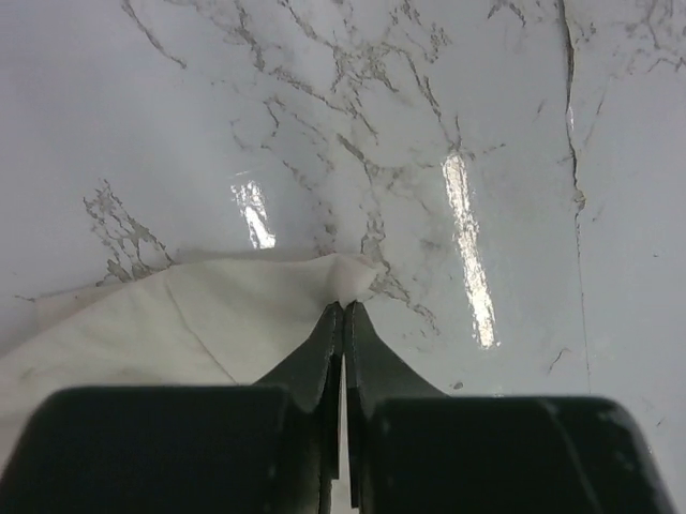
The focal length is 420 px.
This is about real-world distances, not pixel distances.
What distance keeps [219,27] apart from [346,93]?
4.1 centimetres

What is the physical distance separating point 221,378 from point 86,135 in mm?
95

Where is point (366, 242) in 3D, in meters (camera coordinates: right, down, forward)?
(0.006, -0.005, 0.145)

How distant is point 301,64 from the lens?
0.124 metres

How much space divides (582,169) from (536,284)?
43mm

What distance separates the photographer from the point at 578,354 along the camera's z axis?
165 mm

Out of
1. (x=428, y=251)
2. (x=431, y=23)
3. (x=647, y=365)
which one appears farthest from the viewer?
(x=647, y=365)

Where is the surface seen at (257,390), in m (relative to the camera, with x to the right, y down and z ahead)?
(-0.008, 0.011, 0.035)

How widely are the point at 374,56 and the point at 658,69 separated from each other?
8.7 cm

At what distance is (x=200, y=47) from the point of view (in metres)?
0.121

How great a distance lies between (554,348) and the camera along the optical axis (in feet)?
0.537

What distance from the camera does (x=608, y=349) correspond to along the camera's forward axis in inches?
6.48

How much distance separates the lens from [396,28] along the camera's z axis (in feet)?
0.396

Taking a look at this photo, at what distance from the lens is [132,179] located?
0.134m

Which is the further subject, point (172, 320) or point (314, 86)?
point (172, 320)

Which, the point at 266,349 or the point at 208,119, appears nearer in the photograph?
the point at 208,119

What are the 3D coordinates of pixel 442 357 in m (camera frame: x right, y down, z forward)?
(0.036, 0.038, 0.163)

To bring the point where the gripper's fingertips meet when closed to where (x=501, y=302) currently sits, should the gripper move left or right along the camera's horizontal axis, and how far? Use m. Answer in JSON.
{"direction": "right", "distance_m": 0.058}

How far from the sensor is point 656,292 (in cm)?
15.6

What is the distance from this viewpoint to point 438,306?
0.508ft

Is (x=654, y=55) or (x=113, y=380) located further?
(x=113, y=380)

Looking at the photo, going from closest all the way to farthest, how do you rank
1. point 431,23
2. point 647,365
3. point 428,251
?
1. point 431,23
2. point 428,251
3. point 647,365

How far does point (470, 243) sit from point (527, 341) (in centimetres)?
4.9

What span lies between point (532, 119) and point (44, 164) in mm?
155

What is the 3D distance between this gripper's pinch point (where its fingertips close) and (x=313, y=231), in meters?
0.030

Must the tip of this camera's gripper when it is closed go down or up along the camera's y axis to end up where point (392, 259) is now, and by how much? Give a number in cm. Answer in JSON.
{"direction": "up", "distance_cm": 1.8}

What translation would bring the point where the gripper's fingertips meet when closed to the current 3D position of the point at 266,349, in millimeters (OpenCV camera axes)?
(-29, 15, 7)
